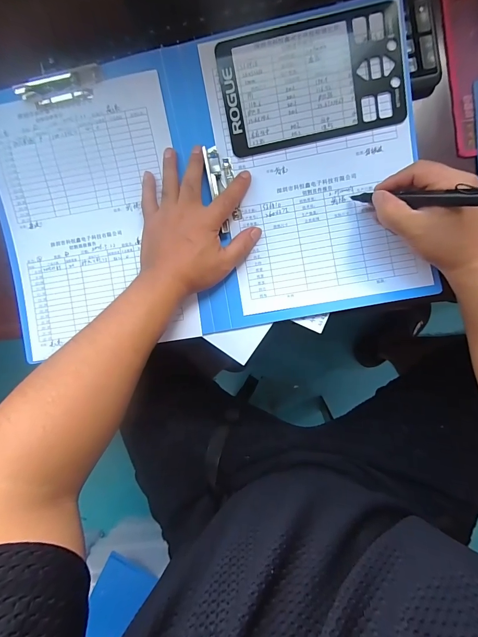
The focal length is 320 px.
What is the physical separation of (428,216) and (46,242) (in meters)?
0.415

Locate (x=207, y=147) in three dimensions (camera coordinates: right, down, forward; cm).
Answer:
(-3.6, -19.4, 35.7)

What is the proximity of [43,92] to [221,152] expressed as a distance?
0.207 m

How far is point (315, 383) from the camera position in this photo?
3.219 ft

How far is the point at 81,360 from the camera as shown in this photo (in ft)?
0.833

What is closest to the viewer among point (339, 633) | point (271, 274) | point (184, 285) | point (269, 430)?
point (339, 633)

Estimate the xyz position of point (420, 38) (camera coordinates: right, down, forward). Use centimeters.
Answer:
(18.9, -29.2, 31.9)

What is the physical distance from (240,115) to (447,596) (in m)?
0.449

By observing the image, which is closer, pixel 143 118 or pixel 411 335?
pixel 143 118

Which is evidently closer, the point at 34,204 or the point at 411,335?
the point at 34,204

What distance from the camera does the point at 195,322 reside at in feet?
1.225

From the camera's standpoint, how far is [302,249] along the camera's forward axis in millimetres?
361

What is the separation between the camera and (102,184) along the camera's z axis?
14.66 inches

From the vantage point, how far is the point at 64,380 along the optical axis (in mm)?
242

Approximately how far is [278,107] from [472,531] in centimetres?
61.0

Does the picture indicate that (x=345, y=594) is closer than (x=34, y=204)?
Yes

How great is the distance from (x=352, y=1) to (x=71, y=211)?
381 millimetres

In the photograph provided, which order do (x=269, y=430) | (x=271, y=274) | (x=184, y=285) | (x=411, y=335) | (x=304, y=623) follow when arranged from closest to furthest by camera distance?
(x=304, y=623) < (x=184, y=285) < (x=271, y=274) < (x=269, y=430) < (x=411, y=335)

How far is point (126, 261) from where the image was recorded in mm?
382

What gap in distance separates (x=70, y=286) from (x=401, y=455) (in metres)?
0.481

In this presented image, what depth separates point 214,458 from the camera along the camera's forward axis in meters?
0.451

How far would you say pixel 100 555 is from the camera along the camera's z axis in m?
0.947

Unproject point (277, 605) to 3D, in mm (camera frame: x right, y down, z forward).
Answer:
(27, 196, 225)
